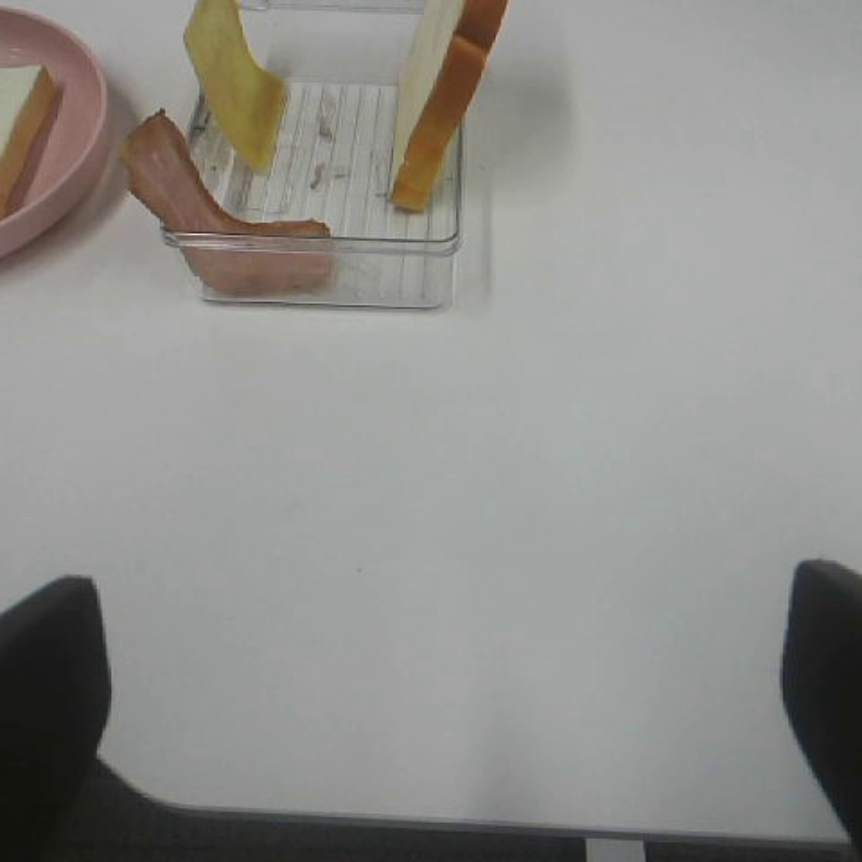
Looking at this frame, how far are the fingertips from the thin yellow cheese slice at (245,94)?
0.419 meters
